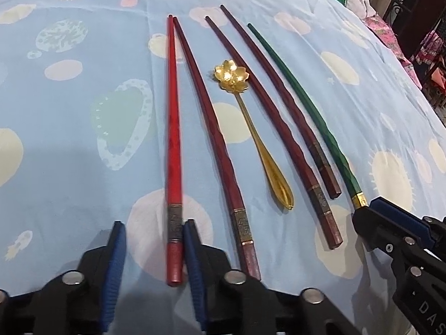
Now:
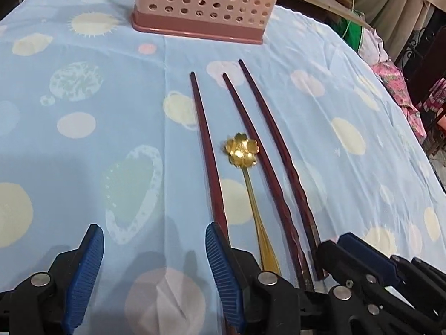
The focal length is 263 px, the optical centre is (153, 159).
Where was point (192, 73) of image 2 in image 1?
[172, 16]
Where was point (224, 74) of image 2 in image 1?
[206, 17]
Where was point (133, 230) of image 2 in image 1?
[127, 154]
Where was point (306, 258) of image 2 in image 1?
[315, 174]
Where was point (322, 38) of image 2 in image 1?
out of view
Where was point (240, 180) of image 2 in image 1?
[233, 103]
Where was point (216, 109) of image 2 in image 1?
[202, 45]
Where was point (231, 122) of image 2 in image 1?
[218, 54]
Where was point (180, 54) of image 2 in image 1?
[162, 4]
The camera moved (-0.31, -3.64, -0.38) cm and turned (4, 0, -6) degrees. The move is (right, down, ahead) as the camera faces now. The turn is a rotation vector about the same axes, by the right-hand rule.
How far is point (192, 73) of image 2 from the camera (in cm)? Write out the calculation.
Match in image 1: (172, 16)
Lens distortion: too large to triangulate
Estimated depth ≈ 24.7 cm
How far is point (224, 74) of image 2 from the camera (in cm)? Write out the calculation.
Match in image 1: (206, 17)
Lens distortion: too large to triangulate
Estimated depth ≈ 25.4 cm
